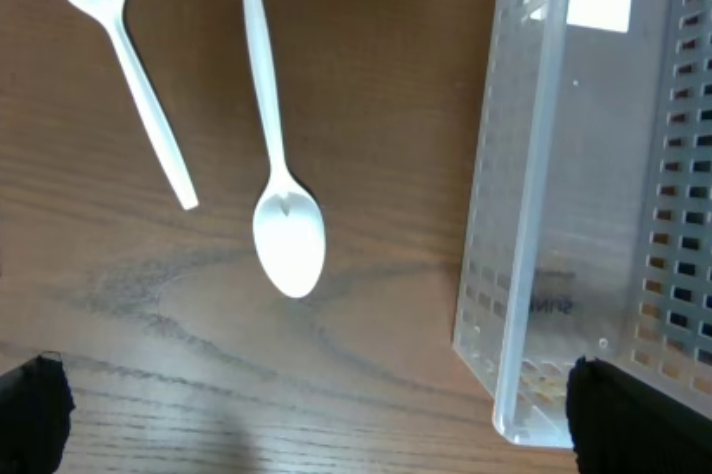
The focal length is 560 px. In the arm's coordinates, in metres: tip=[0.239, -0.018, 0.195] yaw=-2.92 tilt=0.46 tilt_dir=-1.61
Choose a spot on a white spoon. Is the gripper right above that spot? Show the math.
White spoon: pixel (291, 241)
Going straight down, the gripper lands at: (259, 250)
Offset right in the picture ≈ 0.017 m
Offset up in the picture ≈ 0.005 m
Picture right, in the arm's axes = (cos(yaw), sin(yaw)) = (cos(-2.92), sin(-2.92)) = (-0.976, -0.220)
Picture up, in the arm's axes = (-sin(yaw), cos(yaw)) = (0.220, -0.976)
Move = offset right × picture right + offset up × picture up = 0.017 × (-0.976, -0.220) + 0.005 × (0.220, -0.976) = (-0.015, -0.009) m
Goal = tip + move = (0.239, -0.018) + (-0.015, -0.009) = (0.224, -0.027) m
Length of the move = √((-0.015)² + (-0.009)²) = 0.017 m
Lined up (within 0.02 m)? 0.017 < 0.02, so yes
